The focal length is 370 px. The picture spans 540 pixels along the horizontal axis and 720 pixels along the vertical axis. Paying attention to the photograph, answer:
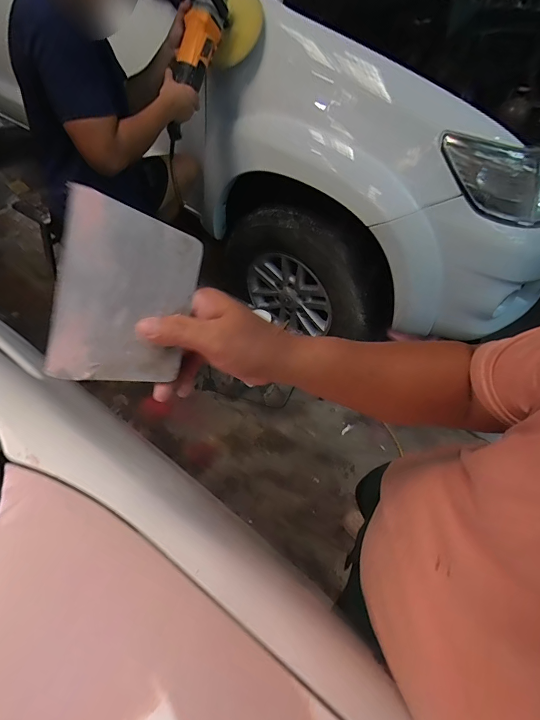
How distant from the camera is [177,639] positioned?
33.9 centimetres

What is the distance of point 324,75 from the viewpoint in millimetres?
1338

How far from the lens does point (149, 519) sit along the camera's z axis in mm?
402

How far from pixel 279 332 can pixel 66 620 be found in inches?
12.15

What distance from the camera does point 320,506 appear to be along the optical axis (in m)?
1.544

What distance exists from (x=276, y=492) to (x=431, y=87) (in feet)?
4.913

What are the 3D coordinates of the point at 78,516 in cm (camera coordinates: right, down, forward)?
(-18.8, 15.4, 36.5)

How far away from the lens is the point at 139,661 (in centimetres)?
31.9

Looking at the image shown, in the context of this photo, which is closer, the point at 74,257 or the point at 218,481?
the point at 74,257

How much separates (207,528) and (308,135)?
135.9 centimetres

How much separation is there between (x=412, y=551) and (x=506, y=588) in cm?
13.0

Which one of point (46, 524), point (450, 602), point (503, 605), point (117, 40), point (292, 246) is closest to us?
point (503, 605)

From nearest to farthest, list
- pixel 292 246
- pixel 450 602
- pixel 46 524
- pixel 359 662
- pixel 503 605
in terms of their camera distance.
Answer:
pixel 503 605 < pixel 450 602 < pixel 46 524 < pixel 359 662 < pixel 292 246

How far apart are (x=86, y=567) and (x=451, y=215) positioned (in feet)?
4.236

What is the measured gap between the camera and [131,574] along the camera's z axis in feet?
1.170

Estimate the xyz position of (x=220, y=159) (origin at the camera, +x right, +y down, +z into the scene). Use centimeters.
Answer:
(-19.4, -78.1, 144.9)

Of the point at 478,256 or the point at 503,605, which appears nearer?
the point at 503,605

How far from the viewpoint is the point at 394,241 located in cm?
125.0

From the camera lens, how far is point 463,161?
3.598 ft

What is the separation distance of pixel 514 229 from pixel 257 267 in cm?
102.1

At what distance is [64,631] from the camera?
316 millimetres

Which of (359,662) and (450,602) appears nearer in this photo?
(450,602)

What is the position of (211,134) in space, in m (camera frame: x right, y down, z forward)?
(-0.216, -0.837, 1.376)
